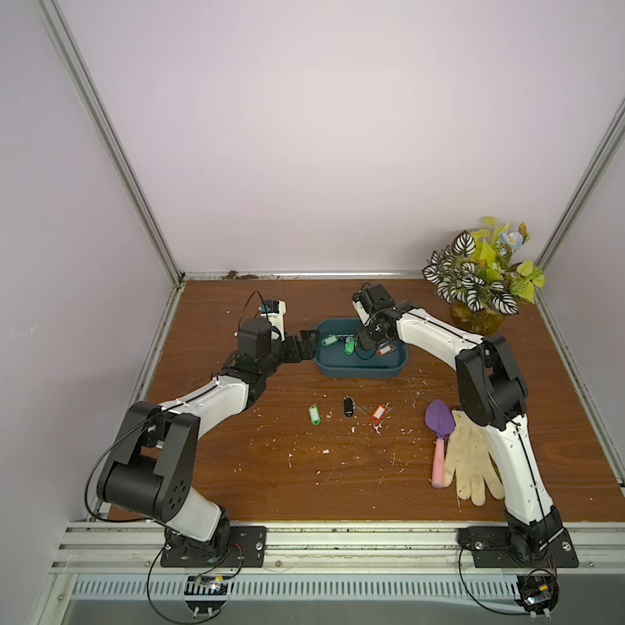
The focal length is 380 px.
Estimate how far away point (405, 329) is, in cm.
74.6
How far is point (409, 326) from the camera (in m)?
0.736
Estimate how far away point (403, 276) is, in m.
1.287
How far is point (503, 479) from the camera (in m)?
0.660
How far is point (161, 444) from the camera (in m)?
0.507
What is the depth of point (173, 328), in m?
1.113
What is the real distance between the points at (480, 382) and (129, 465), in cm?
50.2
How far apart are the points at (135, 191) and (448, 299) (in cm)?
86.1
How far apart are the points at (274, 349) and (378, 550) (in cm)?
46.0
